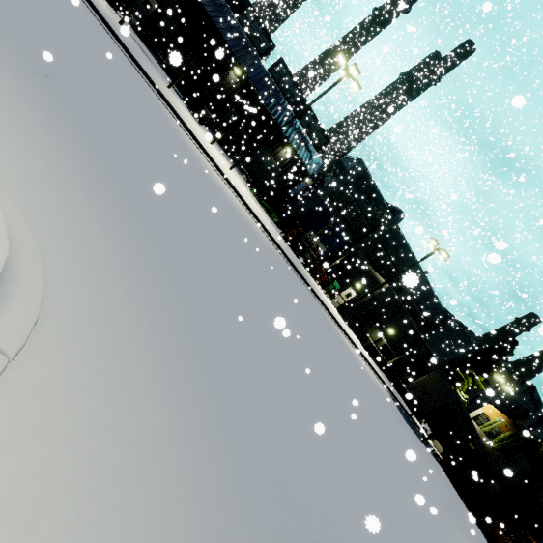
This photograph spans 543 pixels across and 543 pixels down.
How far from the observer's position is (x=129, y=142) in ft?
23.1

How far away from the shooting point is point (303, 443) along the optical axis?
534cm

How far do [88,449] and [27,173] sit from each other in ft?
9.71

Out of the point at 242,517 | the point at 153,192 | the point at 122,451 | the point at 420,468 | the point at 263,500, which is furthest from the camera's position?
the point at 420,468

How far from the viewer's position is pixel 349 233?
1318 inches

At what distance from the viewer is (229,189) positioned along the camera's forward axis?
1709 cm

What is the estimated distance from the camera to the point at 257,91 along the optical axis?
27.6 metres

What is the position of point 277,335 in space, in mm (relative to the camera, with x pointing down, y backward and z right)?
(1650, -7967, 148)

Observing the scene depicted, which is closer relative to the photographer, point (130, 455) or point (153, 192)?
point (130, 455)

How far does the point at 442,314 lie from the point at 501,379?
29.2 feet

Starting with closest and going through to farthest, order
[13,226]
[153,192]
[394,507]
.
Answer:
[13,226], [153,192], [394,507]

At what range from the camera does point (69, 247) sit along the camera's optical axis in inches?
124

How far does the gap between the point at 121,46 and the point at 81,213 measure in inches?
593

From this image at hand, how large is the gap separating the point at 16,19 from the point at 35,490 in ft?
26.1

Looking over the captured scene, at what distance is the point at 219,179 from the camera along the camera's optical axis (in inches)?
644

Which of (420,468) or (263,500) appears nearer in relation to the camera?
(263,500)

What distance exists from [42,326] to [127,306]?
3.54ft

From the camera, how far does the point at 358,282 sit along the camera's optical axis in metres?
30.3

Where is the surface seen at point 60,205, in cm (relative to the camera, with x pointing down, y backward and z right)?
(-76, -344, -243)

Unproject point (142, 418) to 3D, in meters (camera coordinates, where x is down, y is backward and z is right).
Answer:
(1.30, -2.66, -1.14)

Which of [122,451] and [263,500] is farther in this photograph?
[263,500]

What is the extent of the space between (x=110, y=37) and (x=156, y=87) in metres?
2.97

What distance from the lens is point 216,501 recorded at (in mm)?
2847
